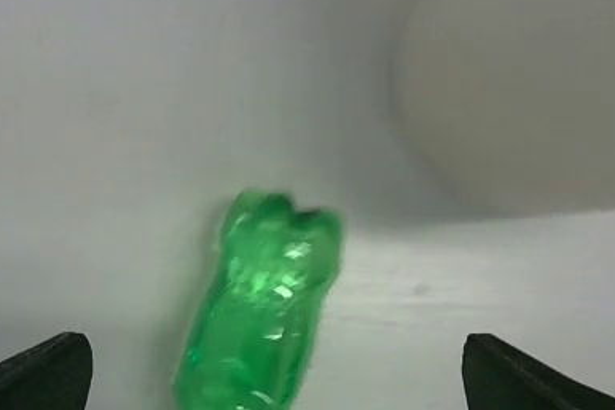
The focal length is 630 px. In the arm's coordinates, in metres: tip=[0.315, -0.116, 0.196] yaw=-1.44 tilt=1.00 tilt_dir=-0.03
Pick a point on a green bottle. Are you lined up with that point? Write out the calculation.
Green bottle: pixel (242, 366)
Spot straight below the gripper: (213, 342)
Gap right in the image: about 0.014 m
Gap up in the image: about -0.012 m
Image right, in the arm's axes = (cos(yaw), sin(yaw)) = (cos(-1.44), sin(-1.44)) = (0.130, -0.991)
Image up, in the arm's axes = (-sin(yaw), cos(yaw)) = (0.991, 0.130)
Move = gap right * image right + gap up * image up = 0.014 * (0.130, -0.991) + (-0.012) * (0.991, 0.130) = (-0.010, -0.015) m
New position = tip + move = (0.315, -0.116) + (-0.010, -0.015) = (0.305, -0.131) m
Length of the move = sqrt((-0.010)^2 + (-0.015)^2) = 0.018 m
Lined up (within 0.02 m)? 0.018 < 0.02, so yes
